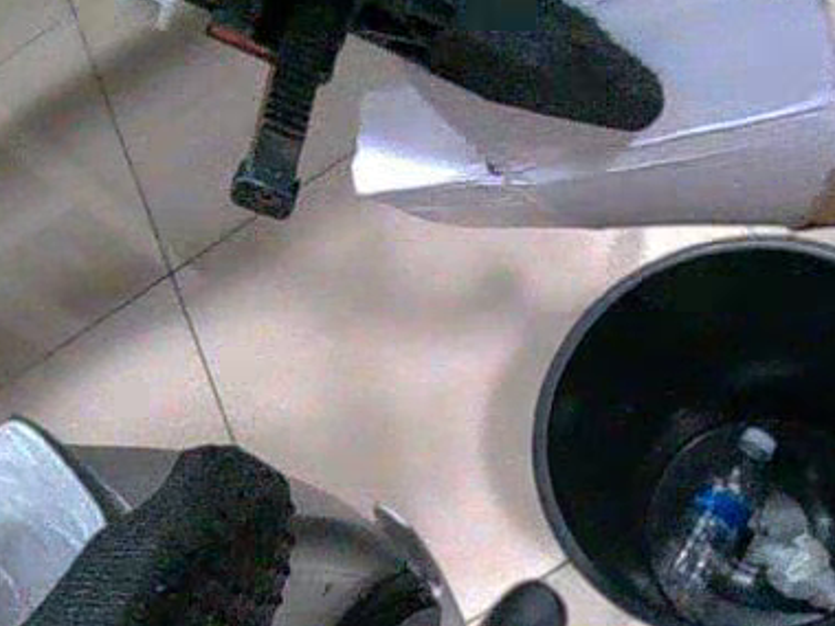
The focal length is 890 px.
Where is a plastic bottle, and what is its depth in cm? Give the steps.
Pixel: (724, 506)
Endpoints: (692, 505), (743, 532)
Size in the image = √((743 − 692)² + (532 − 505)²) = 58 px
True size ≈ 4.1 cm
Depth = focal length × true size / size in the image = 890 × 4.1 / 58 = 62.9 cm
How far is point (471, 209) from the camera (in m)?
0.296
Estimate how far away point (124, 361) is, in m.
0.956
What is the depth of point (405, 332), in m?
0.835
